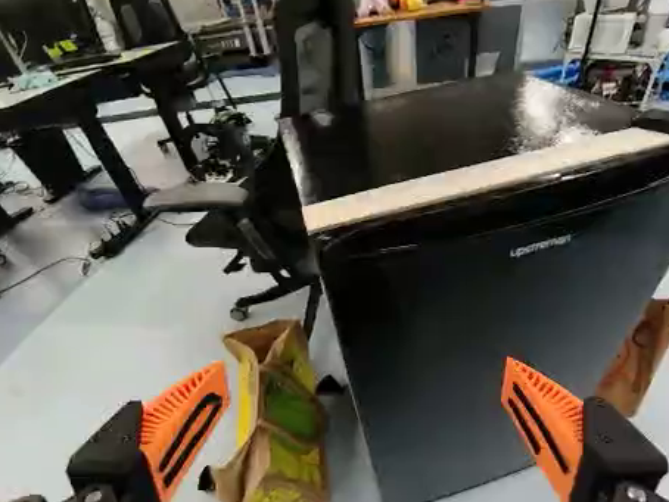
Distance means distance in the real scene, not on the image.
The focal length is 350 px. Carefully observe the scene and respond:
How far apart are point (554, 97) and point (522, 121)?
0.104 meters

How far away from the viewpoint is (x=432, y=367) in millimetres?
450

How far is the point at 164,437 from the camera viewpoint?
0.125 meters

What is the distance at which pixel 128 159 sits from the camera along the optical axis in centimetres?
327.5

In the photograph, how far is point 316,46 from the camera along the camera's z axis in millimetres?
804

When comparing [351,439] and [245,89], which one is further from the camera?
[245,89]

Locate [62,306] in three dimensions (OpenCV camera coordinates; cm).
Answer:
(-127.0, 27.0, 171.8)

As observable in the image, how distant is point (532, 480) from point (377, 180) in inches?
33.89

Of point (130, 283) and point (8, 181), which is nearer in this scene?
point (130, 283)

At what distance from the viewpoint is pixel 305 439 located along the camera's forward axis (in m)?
0.882

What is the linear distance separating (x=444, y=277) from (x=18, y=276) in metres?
2.495

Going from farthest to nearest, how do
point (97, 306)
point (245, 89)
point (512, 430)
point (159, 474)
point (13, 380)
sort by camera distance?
point (245, 89), point (97, 306), point (13, 380), point (512, 430), point (159, 474)

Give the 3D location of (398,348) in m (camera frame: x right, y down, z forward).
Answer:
(0.078, 0.119, 0.414)

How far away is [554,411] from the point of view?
0.402 feet

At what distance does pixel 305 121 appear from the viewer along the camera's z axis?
0.624 meters

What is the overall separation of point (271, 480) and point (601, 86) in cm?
295.9

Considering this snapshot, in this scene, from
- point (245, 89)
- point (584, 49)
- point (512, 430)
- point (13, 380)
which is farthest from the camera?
point (245, 89)

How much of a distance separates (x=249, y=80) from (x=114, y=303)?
397.3cm

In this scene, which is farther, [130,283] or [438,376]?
[130,283]

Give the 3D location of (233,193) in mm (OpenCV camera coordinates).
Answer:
(-234, -130, 868)

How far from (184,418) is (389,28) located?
3.485 metres

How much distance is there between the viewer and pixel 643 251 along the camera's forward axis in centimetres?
40.6

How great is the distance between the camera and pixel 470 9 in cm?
239.4
